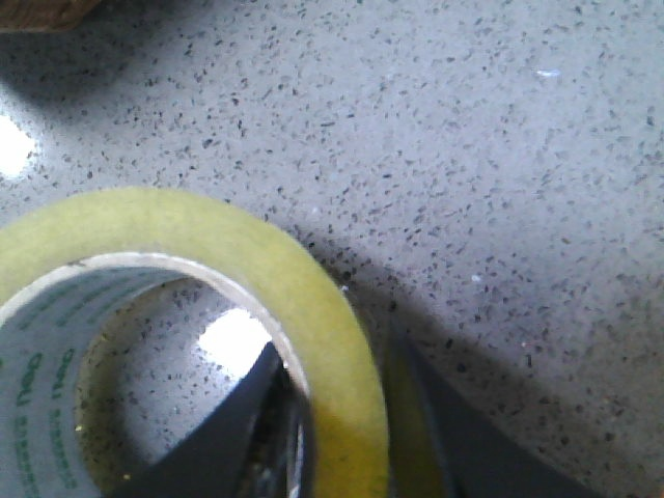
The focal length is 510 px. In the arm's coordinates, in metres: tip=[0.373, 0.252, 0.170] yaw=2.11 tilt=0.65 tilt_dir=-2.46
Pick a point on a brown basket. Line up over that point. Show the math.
Brown basket: at (56, 18)
Spot straight below the gripper: (341, 377)
Error right in the image ≈ -0.098 m
Error up in the image ≈ 0.123 m
Image right, in the arm's axes = (cos(yaw), sin(yaw)) = (cos(2.11), sin(2.11)) = (-0.513, 0.858)
Image up, in the arm's axes = (-sin(yaw), cos(yaw)) = (-0.858, -0.513)
Move = error right × image right + error up × image up = -0.098 × (-0.513, 0.858) + 0.123 × (-0.858, -0.513) = (-0.055, -0.147) m
New position = tip + move = (0.373, 0.252) + (-0.055, -0.147) = (0.318, 0.105) m
Length of the move = √((-0.055)² + (-0.147)²) = 0.157 m
Lined up to begin with (within 0.02 m)? 0.157 ≥ 0.02, so no
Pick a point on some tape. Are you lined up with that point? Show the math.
Tape: at (86, 253)
Spot straight below the gripper: (341, 377)
Error right in the image ≈ -0.044 m
Error up in the image ≈ 0.023 m
Image right, in the arm's axes = (cos(yaw), sin(yaw)) = (cos(2.11), sin(2.11)) = (-0.513, 0.858)
Image up, in the arm's axes = (-sin(yaw), cos(yaw)) = (-0.858, -0.513)
Move = error right × image right + error up × image up = -0.044 × (-0.513, 0.858) + 0.023 × (-0.858, -0.513) = (0.003, -0.050) m
New position = tip + move = (0.373, 0.252) + (0.003, -0.050) = (0.376, 0.202) m
Length of the move = √(0.003² + (-0.050)²) = 0.050 m
Lined up (within 0.02 m)? 0.050 ≥ 0.02, so no
